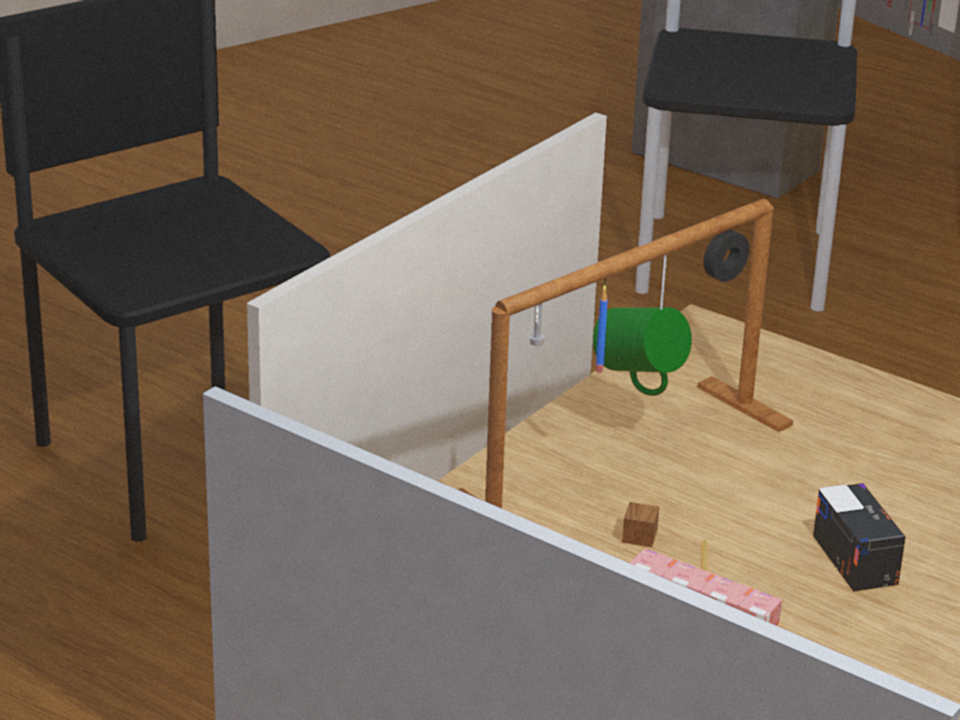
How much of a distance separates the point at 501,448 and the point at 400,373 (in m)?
0.38

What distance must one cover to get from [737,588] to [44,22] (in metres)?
1.75

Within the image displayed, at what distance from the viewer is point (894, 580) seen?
2.77 meters

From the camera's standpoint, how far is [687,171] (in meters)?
5.32

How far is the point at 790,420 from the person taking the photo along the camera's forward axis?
3.10 metres

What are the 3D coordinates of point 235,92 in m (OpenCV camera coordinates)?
(-0.632, -0.692, 5.665)

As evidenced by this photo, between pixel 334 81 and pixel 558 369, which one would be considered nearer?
pixel 558 369

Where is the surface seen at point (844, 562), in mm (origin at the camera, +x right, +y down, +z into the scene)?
(461, 256, 2773)

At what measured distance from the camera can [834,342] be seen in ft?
15.06

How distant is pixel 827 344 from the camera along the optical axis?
4582 millimetres

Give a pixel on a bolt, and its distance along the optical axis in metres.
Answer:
(537, 336), 2.777 metres

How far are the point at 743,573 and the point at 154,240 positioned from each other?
4.955ft

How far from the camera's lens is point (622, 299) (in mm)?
4730

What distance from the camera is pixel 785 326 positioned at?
182.88 inches

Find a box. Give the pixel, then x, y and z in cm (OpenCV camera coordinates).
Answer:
[859,537], at (47.3, 22.1, 273.0)

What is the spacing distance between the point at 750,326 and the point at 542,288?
448 mm

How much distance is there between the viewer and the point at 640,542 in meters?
2.83

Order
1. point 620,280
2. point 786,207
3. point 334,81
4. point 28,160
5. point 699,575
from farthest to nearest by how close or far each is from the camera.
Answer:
point 334,81 → point 786,207 → point 620,280 → point 28,160 → point 699,575

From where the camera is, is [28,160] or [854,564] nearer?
[854,564]
